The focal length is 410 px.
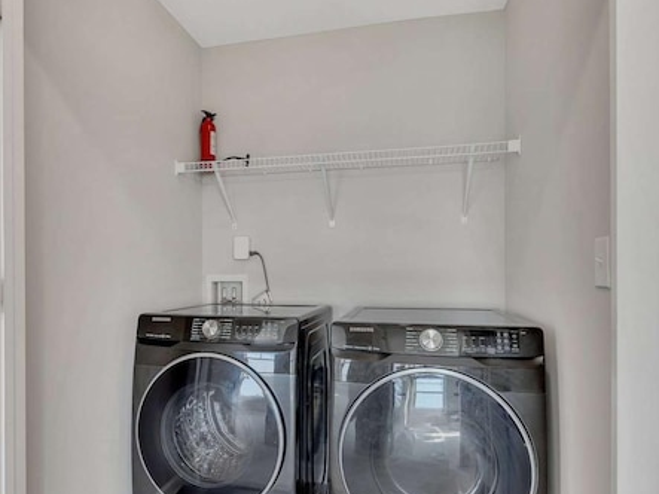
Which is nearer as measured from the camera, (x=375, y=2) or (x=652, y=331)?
(x=652, y=331)

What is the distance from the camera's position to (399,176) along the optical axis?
88.5 inches

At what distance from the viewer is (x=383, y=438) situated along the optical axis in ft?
4.64

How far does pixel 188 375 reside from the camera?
1.54 meters

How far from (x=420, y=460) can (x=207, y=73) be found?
2.30 m

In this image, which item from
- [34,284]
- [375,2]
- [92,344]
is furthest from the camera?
[375,2]

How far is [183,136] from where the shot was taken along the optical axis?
2197 millimetres

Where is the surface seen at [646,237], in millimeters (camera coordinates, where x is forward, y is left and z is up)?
(834, -598, 17)

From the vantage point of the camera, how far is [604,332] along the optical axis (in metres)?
1.09

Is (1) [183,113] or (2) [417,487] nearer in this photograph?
(2) [417,487]

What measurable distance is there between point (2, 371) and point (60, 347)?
34 cm

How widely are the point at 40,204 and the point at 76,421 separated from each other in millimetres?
780

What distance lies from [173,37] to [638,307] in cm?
228

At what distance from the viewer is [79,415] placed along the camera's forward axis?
141 cm

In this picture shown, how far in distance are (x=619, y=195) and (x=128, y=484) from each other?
6.49ft

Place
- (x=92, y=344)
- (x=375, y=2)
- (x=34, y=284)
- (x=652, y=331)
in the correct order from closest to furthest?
(x=652, y=331) → (x=34, y=284) → (x=92, y=344) → (x=375, y=2)

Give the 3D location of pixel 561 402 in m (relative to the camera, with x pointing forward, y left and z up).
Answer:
(1.39, -0.75, -0.51)

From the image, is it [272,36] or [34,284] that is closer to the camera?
[34,284]

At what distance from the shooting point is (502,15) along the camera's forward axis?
2.20m

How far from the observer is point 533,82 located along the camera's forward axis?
1.72 m

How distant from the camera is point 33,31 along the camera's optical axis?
127 cm

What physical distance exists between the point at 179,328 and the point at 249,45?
1.72m

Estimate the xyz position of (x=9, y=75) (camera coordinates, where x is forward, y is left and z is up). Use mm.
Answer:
(1053, 863, 462)
